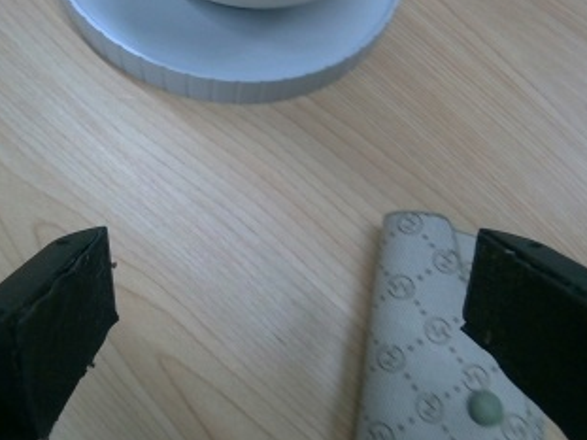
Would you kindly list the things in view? There is a patterned pouch-like item with a round green spot, a round bluish-grey dish with a pale object on it, a wooden surface and two black gripper fingers.
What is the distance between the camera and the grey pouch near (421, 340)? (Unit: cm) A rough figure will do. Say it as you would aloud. Fourteen centimetres.
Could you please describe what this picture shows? An open black gripper is above a light wooden surface, with a beige-grey monogrammed pouch-like item at the lower right and part of a round bluish-grey dish with ridged sides at the top.
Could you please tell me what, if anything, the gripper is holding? Nothing, it looks empty.
